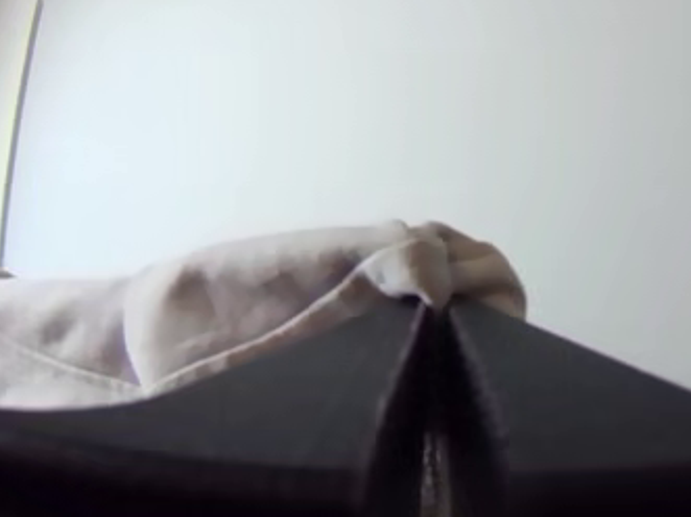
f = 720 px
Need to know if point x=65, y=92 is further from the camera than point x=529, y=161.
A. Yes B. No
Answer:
A
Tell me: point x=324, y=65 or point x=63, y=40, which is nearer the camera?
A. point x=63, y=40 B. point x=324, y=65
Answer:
B
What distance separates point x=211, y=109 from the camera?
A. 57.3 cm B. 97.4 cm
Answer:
B
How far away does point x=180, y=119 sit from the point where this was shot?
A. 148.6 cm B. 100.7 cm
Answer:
B
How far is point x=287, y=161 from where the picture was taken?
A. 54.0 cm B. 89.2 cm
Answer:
B
